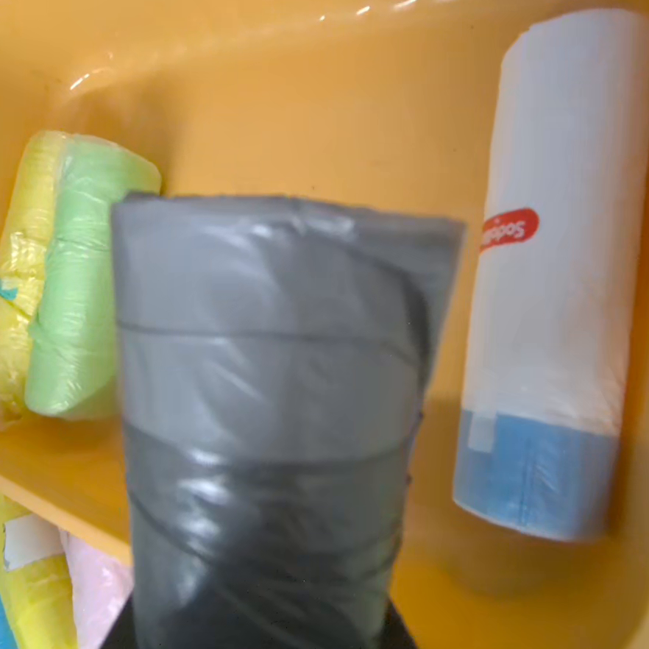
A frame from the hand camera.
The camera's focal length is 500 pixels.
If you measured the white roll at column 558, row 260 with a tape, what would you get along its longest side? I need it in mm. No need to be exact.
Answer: 145mm
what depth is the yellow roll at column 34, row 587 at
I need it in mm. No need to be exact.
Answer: 263mm
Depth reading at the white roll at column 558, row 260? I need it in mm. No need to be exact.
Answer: 146mm
